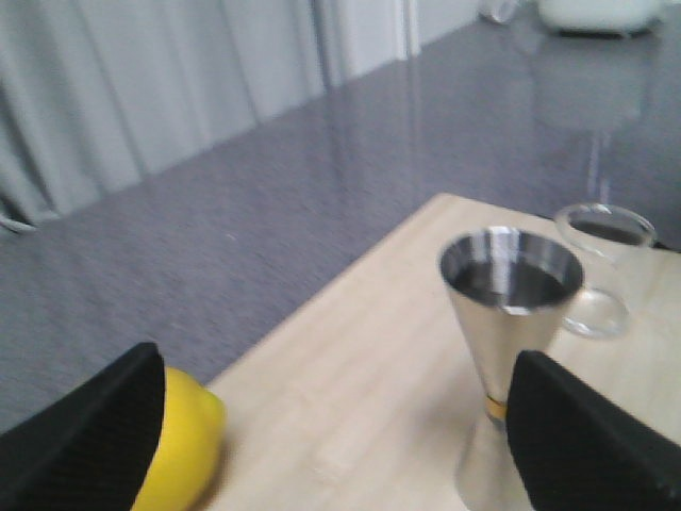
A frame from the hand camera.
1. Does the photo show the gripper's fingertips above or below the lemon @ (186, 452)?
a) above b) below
a) above
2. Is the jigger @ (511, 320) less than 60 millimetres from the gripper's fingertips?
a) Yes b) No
b) No
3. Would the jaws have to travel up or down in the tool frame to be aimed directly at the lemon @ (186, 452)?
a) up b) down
b) down
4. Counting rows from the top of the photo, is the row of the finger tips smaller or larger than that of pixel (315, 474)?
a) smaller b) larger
a) smaller
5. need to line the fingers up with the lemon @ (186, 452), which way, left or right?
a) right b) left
b) left
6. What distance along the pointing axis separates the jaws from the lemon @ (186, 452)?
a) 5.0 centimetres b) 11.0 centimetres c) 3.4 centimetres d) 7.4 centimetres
d) 7.4 centimetres
